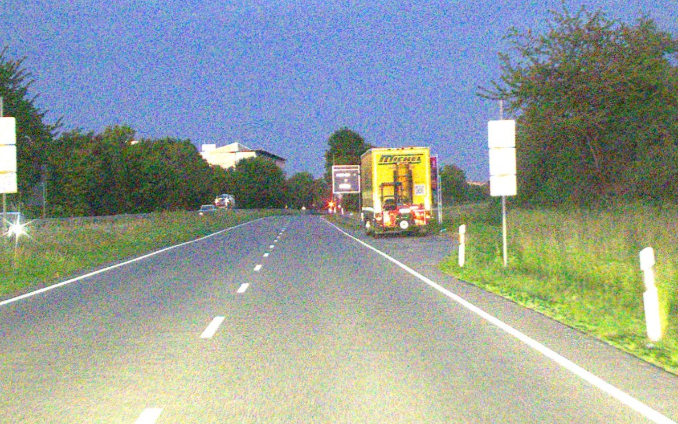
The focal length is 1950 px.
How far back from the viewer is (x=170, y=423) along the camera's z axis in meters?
13.7

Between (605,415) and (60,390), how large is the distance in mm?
4702

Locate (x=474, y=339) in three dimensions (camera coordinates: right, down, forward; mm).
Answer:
(1535, 1430, 22005)

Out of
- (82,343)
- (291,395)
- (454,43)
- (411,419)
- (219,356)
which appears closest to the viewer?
(411,419)

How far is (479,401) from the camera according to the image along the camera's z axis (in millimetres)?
15119

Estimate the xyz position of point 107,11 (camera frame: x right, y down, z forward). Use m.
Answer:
(-5.23, -4.51, 44.27)

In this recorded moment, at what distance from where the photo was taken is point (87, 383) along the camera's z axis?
54.9ft

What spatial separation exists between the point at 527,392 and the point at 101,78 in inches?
1168

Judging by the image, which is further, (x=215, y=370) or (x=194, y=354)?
(x=194, y=354)

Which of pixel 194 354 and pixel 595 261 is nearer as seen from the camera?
pixel 194 354

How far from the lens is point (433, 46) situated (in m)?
44.1

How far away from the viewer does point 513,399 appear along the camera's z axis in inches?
601

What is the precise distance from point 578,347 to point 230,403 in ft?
21.3

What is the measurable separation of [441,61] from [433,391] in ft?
94.2

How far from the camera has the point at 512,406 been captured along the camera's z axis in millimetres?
14795

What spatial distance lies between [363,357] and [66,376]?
335cm

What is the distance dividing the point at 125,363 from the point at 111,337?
12.3ft

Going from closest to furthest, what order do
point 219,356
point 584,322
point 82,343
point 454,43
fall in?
1. point 219,356
2. point 82,343
3. point 584,322
4. point 454,43

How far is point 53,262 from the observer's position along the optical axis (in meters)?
42.6

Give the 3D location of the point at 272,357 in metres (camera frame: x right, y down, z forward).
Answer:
(-0.67, 1.46, 19.77)

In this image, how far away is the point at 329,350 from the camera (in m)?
20.3

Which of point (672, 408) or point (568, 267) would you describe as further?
point (568, 267)

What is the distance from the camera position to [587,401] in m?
15.1
